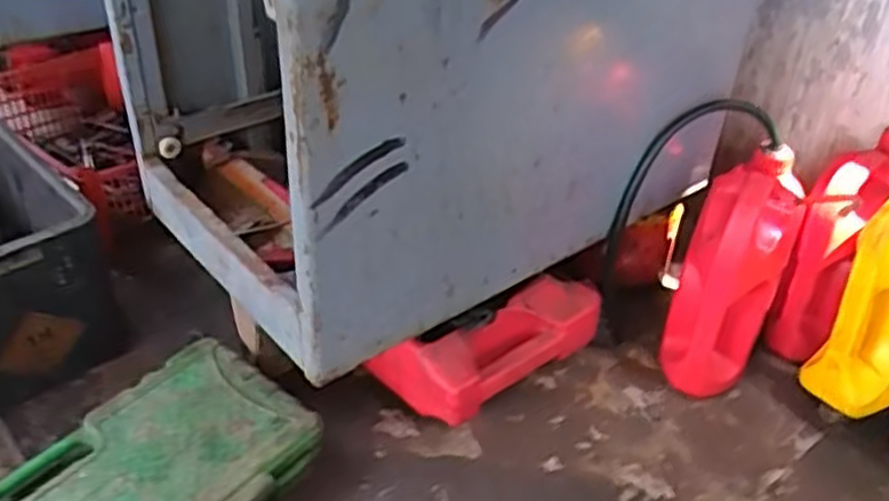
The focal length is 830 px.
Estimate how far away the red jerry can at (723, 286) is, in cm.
105.0
